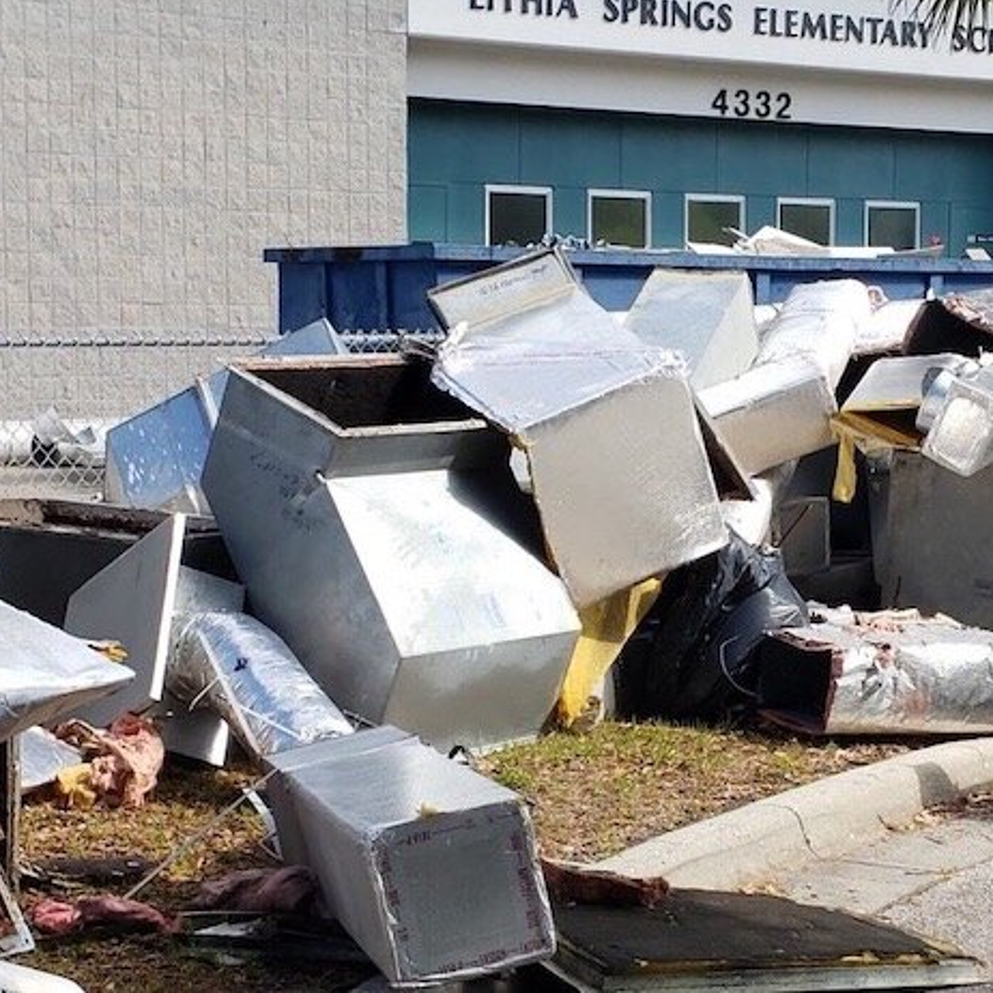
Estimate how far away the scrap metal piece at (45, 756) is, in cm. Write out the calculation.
Edge pixels: (31, 727), (31, 792)
Real size ≈ 18.7 cm
Size in pixels = 792 − 727 = 65 px
Focal length ≈ 2280 px
Depth = focal length × real size / size in pixels = 2280 × 18.7 / 65 = 655.9 cm
